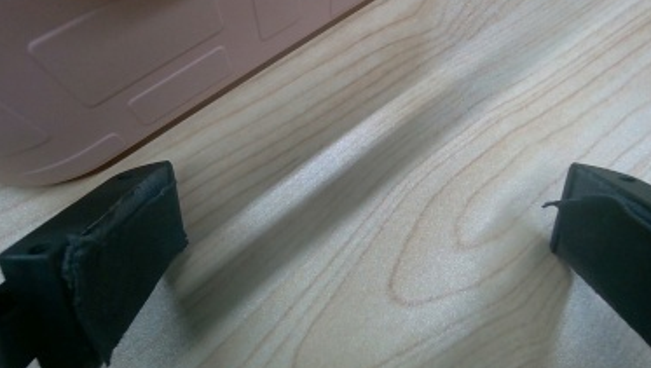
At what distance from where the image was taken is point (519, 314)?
0.086 meters

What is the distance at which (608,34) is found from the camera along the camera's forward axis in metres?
0.118

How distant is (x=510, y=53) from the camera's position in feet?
0.379

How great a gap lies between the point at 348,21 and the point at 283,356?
100 mm

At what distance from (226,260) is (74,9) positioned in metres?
0.059

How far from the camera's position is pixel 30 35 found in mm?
65

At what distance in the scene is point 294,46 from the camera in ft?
0.383

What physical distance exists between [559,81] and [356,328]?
3.68 inches

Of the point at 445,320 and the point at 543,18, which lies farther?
the point at 543,18

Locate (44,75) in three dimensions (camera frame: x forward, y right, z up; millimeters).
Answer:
(72, -52, 20)

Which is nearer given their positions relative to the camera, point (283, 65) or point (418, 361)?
point (418, 361)

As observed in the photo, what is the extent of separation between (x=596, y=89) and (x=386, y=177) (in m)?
0.070

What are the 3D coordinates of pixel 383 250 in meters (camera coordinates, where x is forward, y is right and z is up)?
(0.093, 0.014, -0.016)

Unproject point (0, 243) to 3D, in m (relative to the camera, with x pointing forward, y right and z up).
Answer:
(0.097, -0.081, -0.015)

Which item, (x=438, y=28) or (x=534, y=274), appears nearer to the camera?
(x=534, y=274)

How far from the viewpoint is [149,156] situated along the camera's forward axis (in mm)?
105

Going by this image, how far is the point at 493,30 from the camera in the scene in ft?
0.391

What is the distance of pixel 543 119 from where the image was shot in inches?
4.17

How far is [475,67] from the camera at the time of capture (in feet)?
0.373

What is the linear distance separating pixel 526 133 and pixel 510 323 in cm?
5.2
